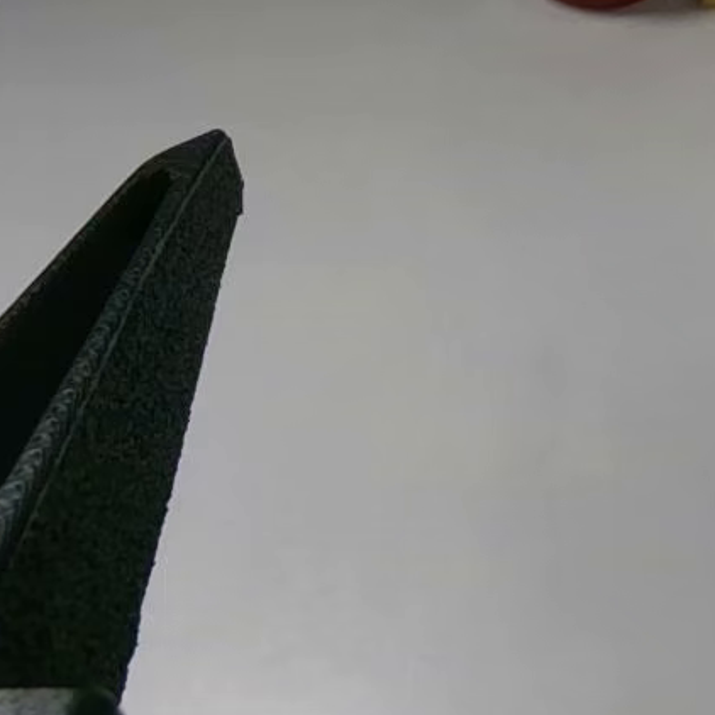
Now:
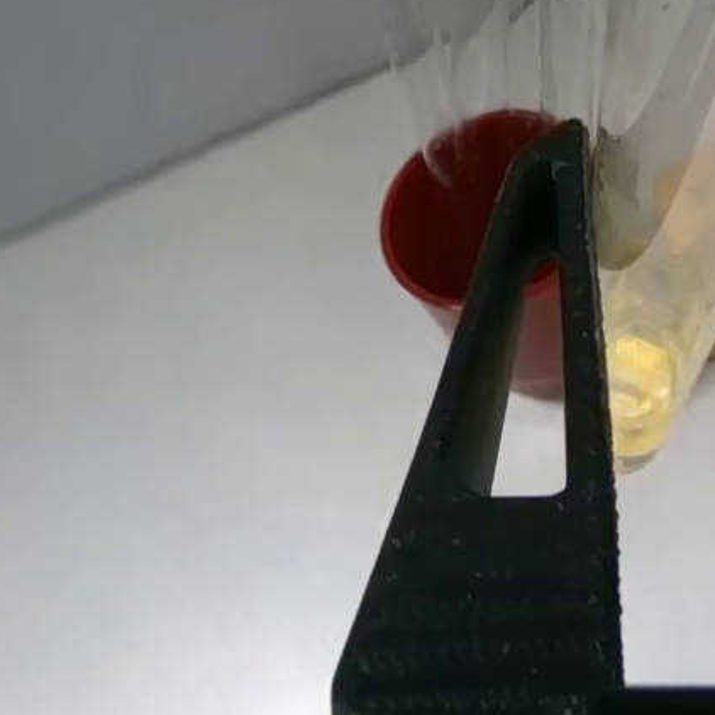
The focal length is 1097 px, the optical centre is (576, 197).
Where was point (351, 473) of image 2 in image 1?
[418, 32]
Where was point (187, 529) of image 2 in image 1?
[281, 44]
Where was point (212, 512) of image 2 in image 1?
[304, 38]
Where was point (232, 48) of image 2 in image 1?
out of view
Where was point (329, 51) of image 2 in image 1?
out of view
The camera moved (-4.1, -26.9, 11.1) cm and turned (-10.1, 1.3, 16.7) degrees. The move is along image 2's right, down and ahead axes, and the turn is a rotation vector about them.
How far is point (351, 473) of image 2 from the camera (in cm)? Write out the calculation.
Same point in image 1: (418, 32)
Lens distortion: small
With the camera's turn undone = (418, 32) rotated by (10.1, -1.3, -16.7) degrees = (315, -112)
Shift in y = -112 - 473 = -585 px
Pixels from centre = -112 - 197 = -309 px
Depth = (focal length * move down - pixels from centre * move ahead) / shift = (1097 * (-26.9) - (-309) * 11.1) / (-585) = (-29509.3 - (-3429.9)) / (-585) = -26079.4 / (-585) = 44.6 cm
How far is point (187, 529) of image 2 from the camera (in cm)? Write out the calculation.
Same point in image 1: (281, 44)
Lens distortion: small
With the camera's turn undone = (281, 44) rotated by (10.1, -1.3, -16.7) degrees = (182, -58)
Shift in y = -58 - 529 = -587 px
Pixels from centre = -58 - 197 = -255 px
Depth = (focal length * move down - pixels from centre * move ahead) / shift = (1097 * (-26.9) - (-255) * 11.1) / (-587) = (-29509.3 - (-2830.5)) / (-587) = -26678.8 / (-587) = 45.4 cm
